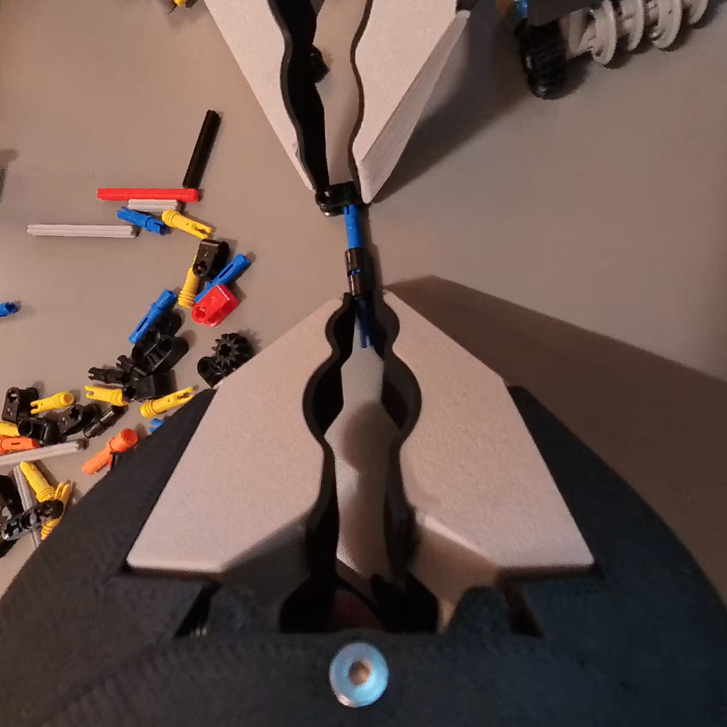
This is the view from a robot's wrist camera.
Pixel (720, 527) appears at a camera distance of 12.1 cm.
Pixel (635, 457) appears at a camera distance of 12.8 cm.
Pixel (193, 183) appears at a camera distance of 17.6 cm.
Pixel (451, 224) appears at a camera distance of 14.9 cm.
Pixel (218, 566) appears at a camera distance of 6.4 cm.
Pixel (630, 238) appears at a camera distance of 13.3 cm.
